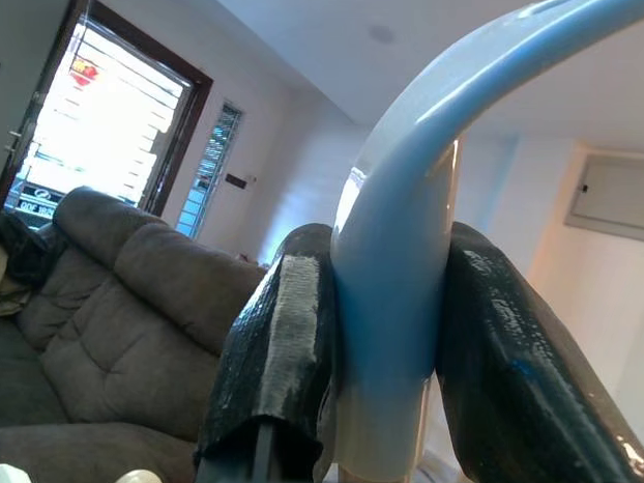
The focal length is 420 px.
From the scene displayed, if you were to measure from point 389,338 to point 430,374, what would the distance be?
0.01 meters

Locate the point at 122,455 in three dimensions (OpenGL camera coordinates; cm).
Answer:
(-38.4, -41.2, -81.3)

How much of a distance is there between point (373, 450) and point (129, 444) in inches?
35.56

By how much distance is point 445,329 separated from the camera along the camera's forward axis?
0.245 ft

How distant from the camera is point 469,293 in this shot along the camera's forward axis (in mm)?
67

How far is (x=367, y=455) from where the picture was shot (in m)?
0.09

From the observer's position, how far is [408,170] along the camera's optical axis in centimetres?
6.2

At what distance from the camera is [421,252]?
69mm

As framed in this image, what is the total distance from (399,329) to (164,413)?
0.91 metres

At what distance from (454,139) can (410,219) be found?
13mm

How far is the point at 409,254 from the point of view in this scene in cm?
6.8

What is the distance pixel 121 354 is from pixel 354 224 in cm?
105.3

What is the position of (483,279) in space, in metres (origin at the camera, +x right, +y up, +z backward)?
(0.025, -0.006, -0.066)

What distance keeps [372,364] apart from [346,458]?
28mm

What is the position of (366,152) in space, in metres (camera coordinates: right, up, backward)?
(0.007, 0.015, -0.071)

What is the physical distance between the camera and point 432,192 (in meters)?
0.07

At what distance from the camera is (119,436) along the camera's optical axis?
2.729 feet

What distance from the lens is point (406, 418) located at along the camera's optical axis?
85 millimetres
